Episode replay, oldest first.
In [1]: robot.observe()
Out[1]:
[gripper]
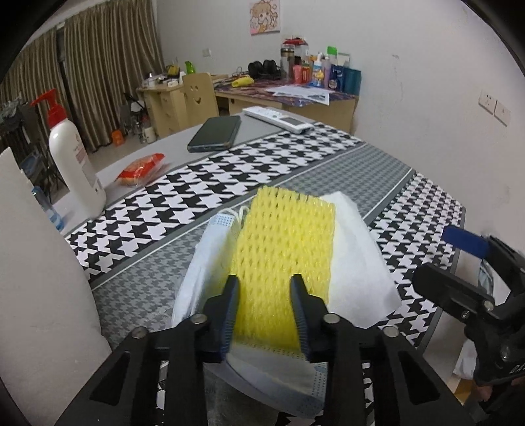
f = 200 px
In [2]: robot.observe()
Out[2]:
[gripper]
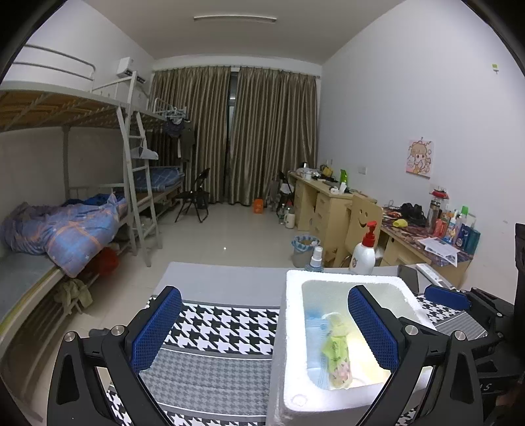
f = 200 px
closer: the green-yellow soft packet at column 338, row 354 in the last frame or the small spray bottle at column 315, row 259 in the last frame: the green-yellow soft packet
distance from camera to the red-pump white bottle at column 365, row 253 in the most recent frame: 15 inches
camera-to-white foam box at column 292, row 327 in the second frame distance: 6 inches
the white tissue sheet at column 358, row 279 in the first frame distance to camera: 5 inches
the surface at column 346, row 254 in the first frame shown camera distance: 5 inches
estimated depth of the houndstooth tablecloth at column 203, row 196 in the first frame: 9 inches
